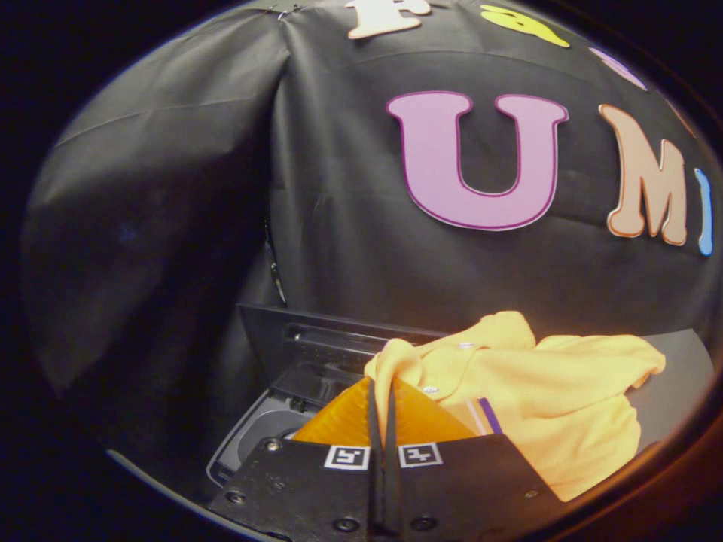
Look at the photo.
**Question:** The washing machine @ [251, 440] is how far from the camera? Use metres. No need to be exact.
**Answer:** 0.29 m.

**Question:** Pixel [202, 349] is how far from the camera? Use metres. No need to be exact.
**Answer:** 0.39 m.

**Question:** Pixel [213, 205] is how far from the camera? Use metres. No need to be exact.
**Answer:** 0.35 m.

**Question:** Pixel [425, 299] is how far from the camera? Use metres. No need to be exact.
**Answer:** 0.48 m.

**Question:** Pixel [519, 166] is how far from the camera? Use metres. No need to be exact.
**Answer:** 0.31 m.

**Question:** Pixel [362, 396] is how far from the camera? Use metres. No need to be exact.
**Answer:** 0.11 m.

